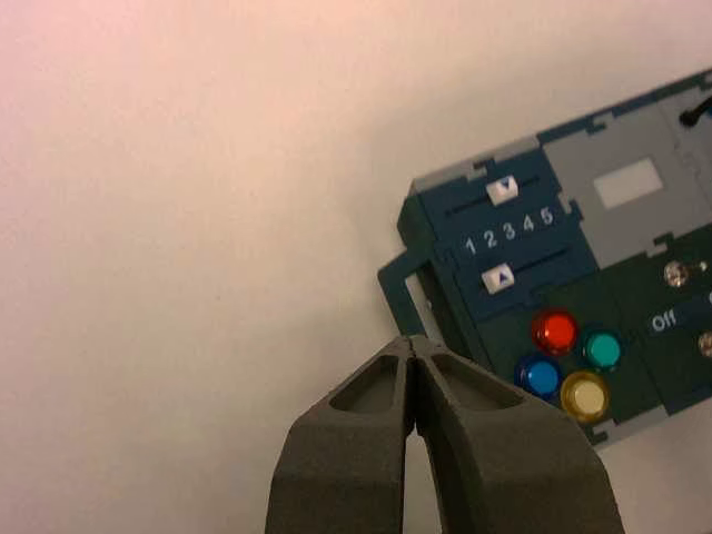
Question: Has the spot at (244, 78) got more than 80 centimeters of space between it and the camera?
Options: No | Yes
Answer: No

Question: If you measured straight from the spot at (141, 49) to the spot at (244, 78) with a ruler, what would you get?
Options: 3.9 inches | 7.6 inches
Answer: 3.9 inches

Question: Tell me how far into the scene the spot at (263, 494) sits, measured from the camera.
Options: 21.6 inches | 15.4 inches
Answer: 15.4 inches

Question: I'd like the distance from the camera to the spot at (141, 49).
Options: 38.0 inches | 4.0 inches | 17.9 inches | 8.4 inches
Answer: 17.9 inches

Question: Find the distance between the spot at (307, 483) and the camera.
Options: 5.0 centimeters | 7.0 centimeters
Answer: 7.0 centimeters

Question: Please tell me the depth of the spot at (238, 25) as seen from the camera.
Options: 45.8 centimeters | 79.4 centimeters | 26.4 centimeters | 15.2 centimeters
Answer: 45.8 centimeters

